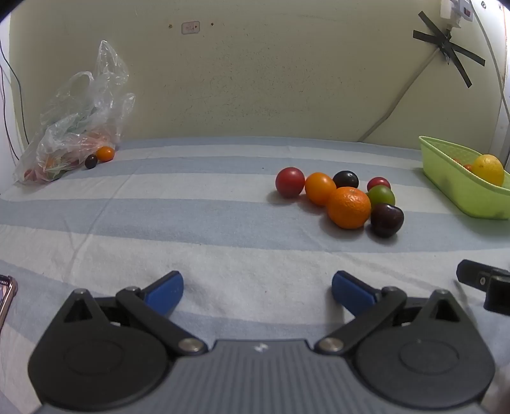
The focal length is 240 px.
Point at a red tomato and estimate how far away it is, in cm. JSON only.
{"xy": [289, 183], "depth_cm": 22.4}
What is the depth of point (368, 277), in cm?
15.7
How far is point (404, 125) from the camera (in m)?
0.41
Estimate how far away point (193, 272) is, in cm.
16.2
